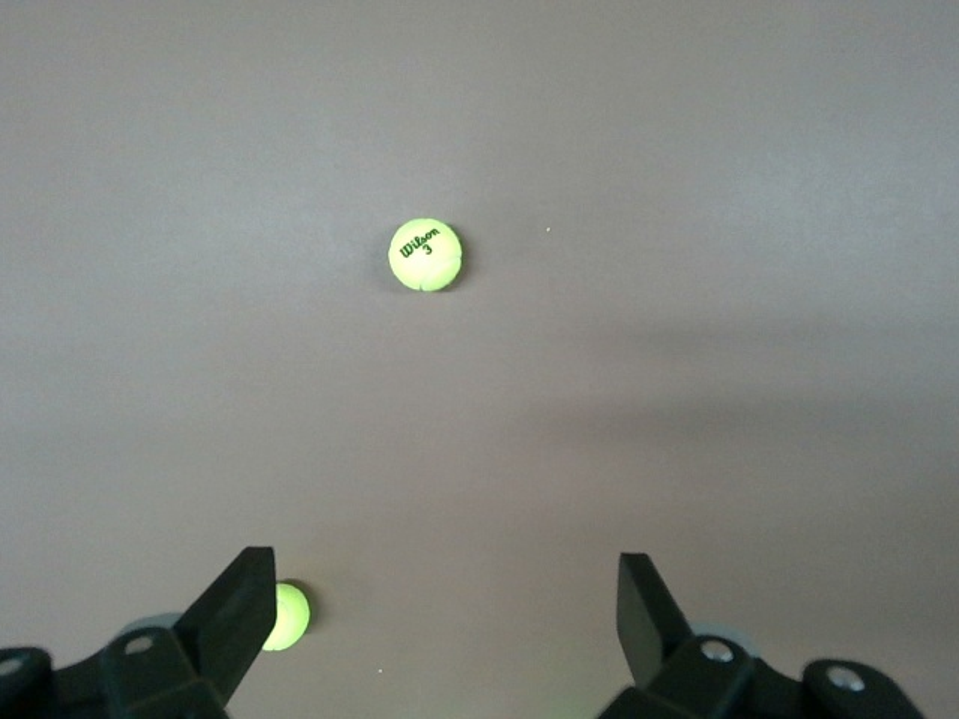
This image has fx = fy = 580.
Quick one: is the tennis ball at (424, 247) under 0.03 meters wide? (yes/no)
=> No.
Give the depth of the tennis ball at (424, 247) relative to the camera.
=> ~0.526 meters.
